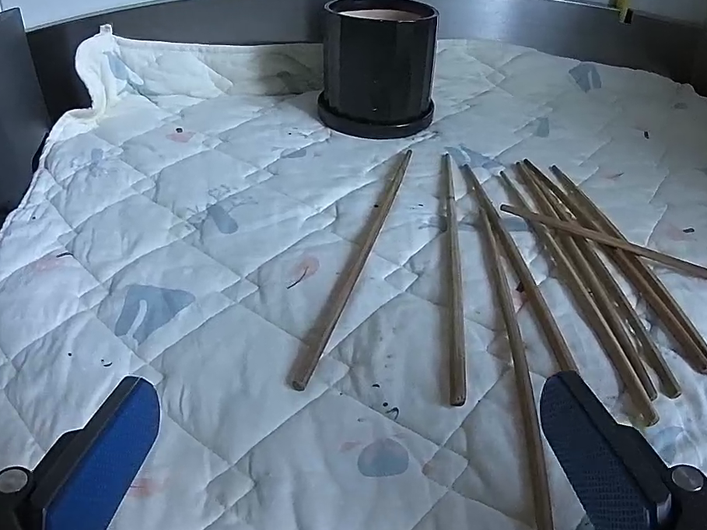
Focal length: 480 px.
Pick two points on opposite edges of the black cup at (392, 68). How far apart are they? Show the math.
True size ≈ 9.8 cm
Edge pixels: (323, 65), (433, 70)
Apparent size = √((433 − 323)² + (70 − 65)²) = 110 px
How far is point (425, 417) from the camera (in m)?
0.213
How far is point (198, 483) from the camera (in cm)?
18.5
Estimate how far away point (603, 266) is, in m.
0.287
